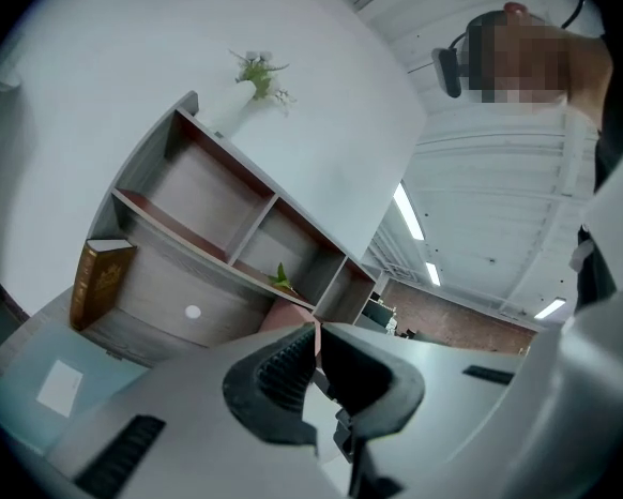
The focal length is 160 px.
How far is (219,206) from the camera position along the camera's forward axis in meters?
0.417

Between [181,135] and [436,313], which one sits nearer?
[181,135]

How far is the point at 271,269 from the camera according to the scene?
0.546m

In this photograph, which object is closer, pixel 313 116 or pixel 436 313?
pixel 313 116

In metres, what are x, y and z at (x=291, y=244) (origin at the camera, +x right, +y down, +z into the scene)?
(-0.070, -0.017, 0.567)

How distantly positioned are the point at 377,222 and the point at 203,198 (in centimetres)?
77.3

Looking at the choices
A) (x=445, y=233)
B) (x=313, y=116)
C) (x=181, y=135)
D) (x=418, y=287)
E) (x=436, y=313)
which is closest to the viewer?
(x=181, y=135)

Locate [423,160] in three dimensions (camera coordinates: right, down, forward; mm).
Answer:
(1298, -1030, 1487)

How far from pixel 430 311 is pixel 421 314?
0.962 ft

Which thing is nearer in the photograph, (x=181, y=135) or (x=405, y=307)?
(x=181, y=135)

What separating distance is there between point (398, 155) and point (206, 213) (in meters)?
1.032

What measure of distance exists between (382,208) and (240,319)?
33.26 inches

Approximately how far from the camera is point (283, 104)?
432mm

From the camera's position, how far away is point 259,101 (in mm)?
392

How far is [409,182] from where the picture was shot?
191.8cm

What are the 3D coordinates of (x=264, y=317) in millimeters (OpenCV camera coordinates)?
(-174, 256, 571)

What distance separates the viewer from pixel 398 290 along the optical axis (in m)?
4.823

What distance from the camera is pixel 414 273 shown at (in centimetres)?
412.1

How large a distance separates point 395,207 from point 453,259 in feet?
5.736

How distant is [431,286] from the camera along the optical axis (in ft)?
13.501

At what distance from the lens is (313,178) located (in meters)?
0.560

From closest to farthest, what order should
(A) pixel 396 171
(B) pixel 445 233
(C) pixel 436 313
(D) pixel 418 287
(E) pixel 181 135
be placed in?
1. (E) pixel 181 135
2. (A) pixel 396 171
3. (B) pixel 445 233
4. (C) pixel 436 313
5. (D) pixel 418 287

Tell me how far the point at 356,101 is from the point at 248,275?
86.9 centimetres
